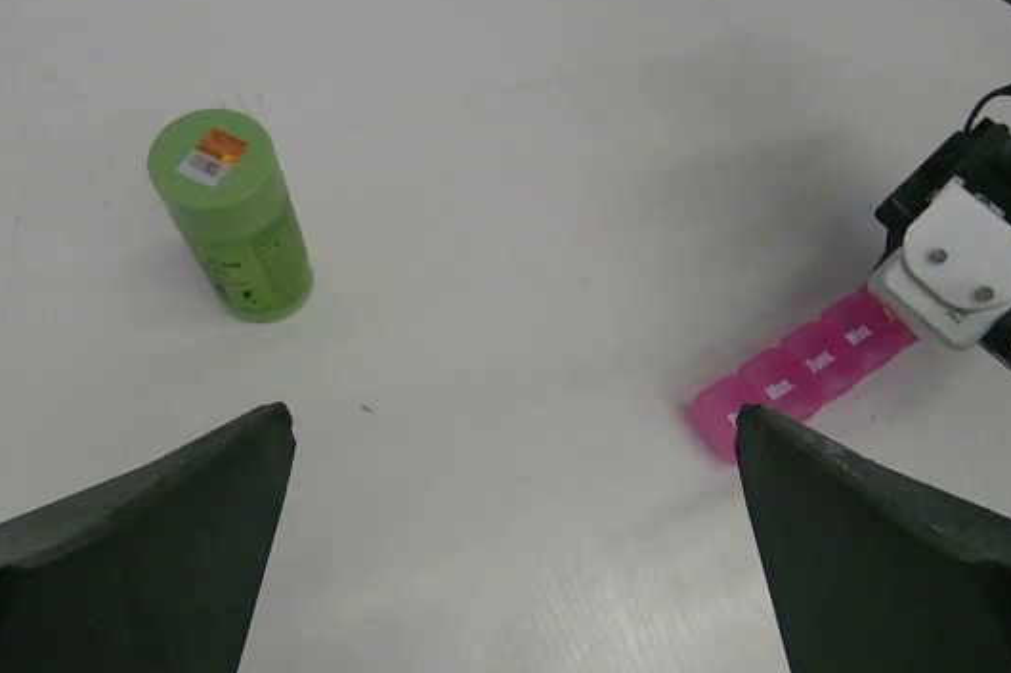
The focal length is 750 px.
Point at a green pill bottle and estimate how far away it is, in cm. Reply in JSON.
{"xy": [216, 174], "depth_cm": 29.4}
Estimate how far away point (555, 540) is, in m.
0.350
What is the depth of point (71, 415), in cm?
35.4
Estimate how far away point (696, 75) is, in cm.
47.9
